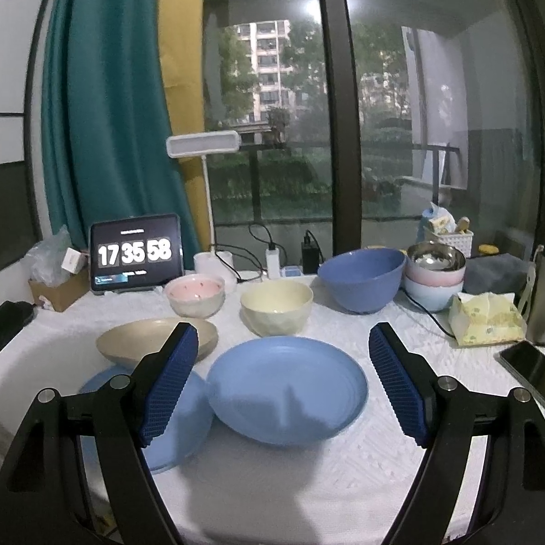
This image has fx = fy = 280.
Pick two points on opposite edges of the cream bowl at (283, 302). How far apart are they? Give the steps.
Real size ≈ 10.8 cm
Opposite edges: (241, 309), (311, 305)
Size in pixels = √((311 - 241)² + (309 - 305)²) = 70 px
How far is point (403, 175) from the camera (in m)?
0.740
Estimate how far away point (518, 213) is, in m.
0.788
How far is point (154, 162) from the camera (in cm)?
60.3
